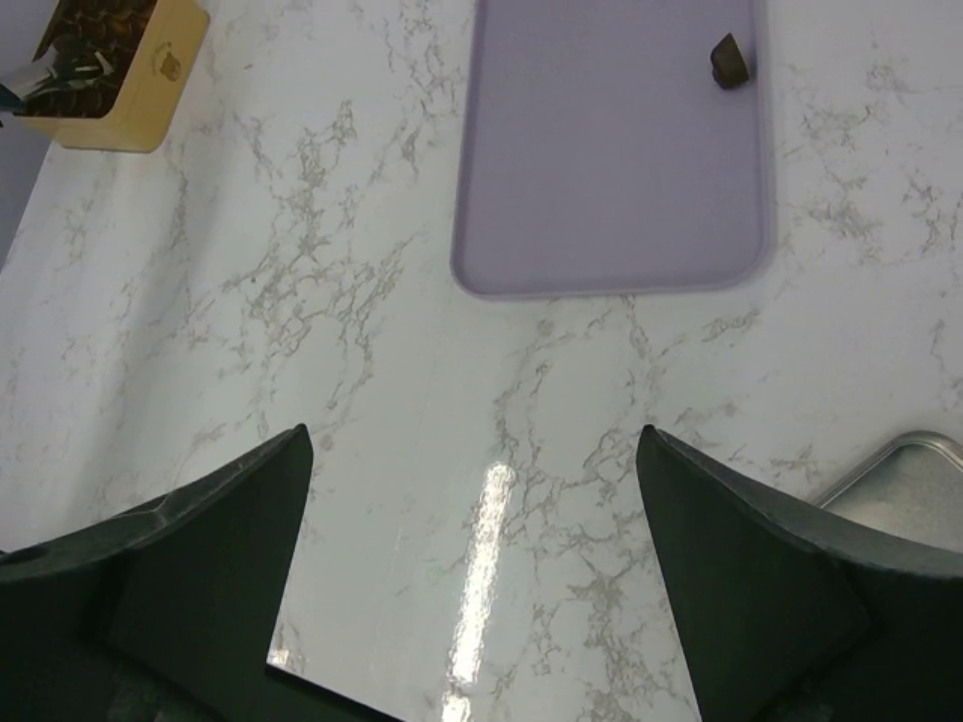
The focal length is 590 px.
Operator: Which way does the metal tray at [905, 492] travel if it's shoved inward, toward the photo's middle, left or right?
Robot: left
Operator: Which way, left or right, is the wrong direction to pan the camera to centre the metal tray at [905, 492]?
Robot: left
